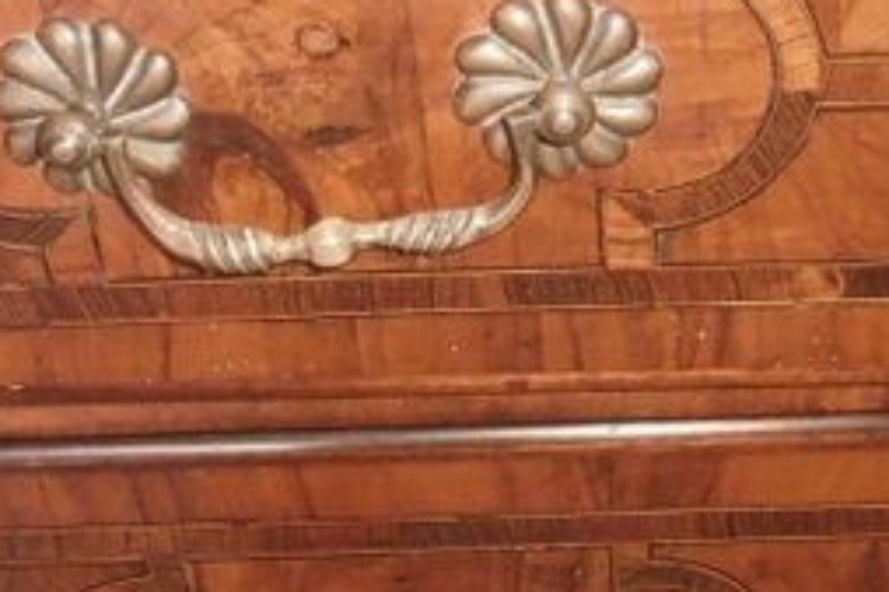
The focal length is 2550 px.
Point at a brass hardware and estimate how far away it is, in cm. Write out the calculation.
Pixel: (509, 89)
Edges: (5, 145), (656, 110)
Size in the image = sqrt((656 - 5)**2 + (145 - 110)**2) = 652 px
Real size ~ 16.5 cm
Distance = focal length * real size / size in the image = 2550 * 16.5 / 652 = 64.5 cm
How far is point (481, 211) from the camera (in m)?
0.655
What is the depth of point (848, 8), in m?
0.638
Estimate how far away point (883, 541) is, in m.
0.750
